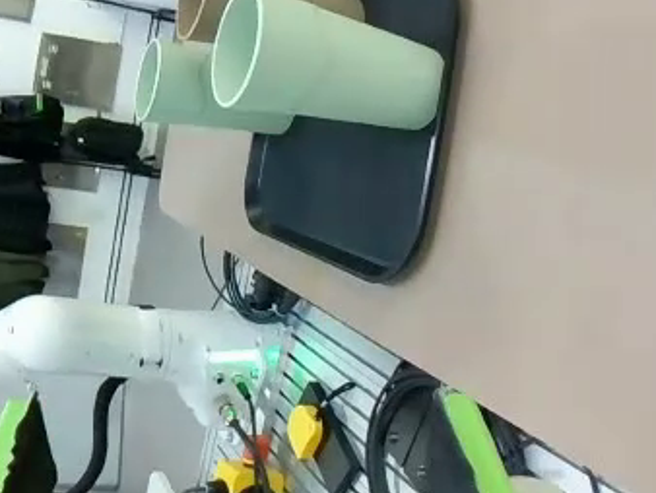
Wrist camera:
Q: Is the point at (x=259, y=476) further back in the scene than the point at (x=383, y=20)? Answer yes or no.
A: yes
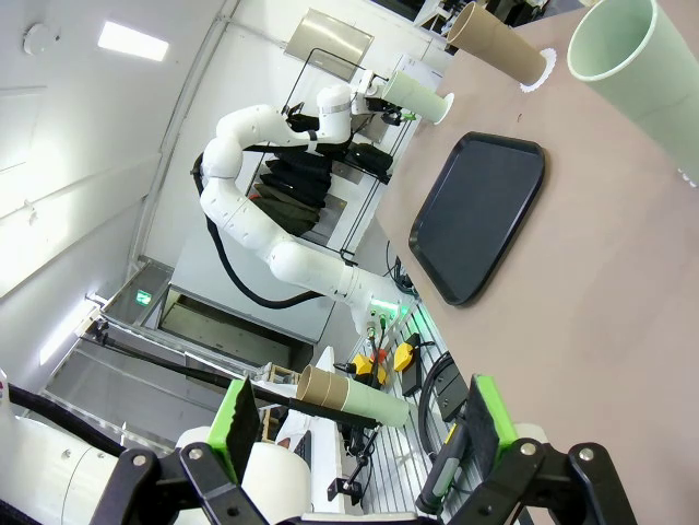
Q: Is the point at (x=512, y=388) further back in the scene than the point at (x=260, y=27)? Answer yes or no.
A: no
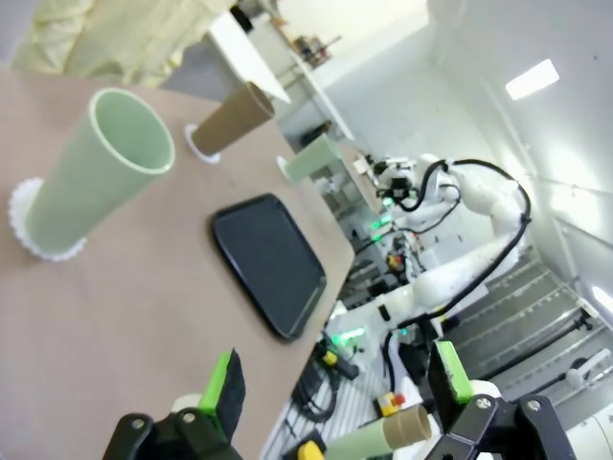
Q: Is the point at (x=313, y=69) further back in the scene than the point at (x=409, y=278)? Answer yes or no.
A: yes
